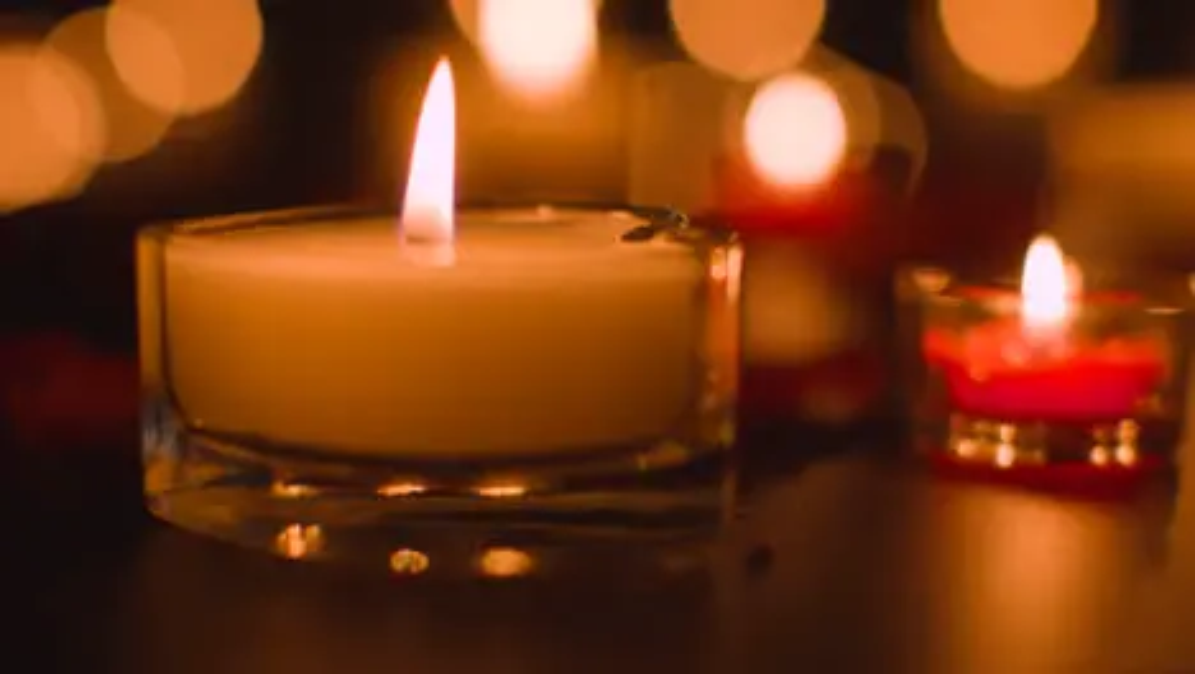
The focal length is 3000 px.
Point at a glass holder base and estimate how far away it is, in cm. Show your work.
Location: (440, 506)
Edge pixels: (149, 491), (726, 516)
Size in the image = sqrt((726 - 149)^2 + (516 - 491)^2) = 578 px
Real size ≈ 6.3 cm
Distance from the camera = focal length * real size / size in the image = 3000 * 6.3 / 578 = 32.7 cm
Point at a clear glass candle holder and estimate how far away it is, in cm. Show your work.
Location: (440, 381)
Edge pixels: (144, 381), (736, 376)
Size in the image = sqrt((736 - 144)^2 + (381 - 376)^2) = 592 px
Real size ≈ 6.5 cm
Distance from the camera = focal length * real size / size in the image = 3000 * 6.5 / 592 = 32.9 cm
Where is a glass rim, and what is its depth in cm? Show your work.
Location: (384, 210)
Edge pixels: (139, 231), (731, 231)
Size in the image = 731 - 139 = 592 px
Real size ≈ 7.0 cm
Distance from the camera = focal length * real size / size in the image = 3000 * 7.0 / 592 = 35.5 cm
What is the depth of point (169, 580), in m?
0.319
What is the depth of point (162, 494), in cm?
33.7
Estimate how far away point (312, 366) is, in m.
0.326
